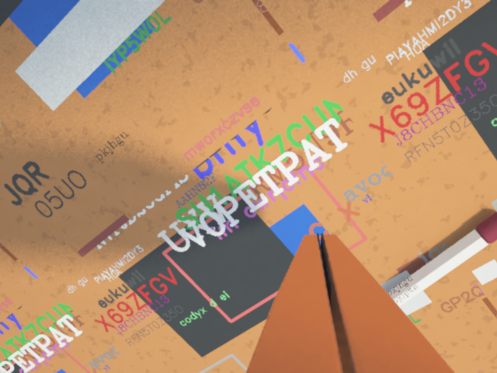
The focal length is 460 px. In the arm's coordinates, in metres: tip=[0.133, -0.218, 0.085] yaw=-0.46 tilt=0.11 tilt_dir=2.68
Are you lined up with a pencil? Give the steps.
Pencil: pixel (451, 257)
Going straight down, the gripper lands at: (322, 205)
Gap right in the picture ≈ 0.051 m
Gap up in the picture ≈ -0.017 m
Picture right, in the arm's axes = (cos(yaw), sin(yaw)) = (cos(-0.46), sin(-0.46)) = (0.896, -0.444)
Picture up, in the arm's axes = (-sin(yaw), cos(yaw)) = (0.444, 0.896)
Move = gap right × picture right + gap up × picture up = 0.051 × (0.896, -0.444) + (-0.017) × (0.444, 0.896) = (0.038, -0.038) m
Goal = tip + move = (0.133, -0.218) + (0.038, -0.038) = (0.171, -0.256) m
Length of the move = √(0.038² + (-0.038)²) = 0.054 m
Lined up (within 0.02 m)? 0.054 ≥ 0.02, so no
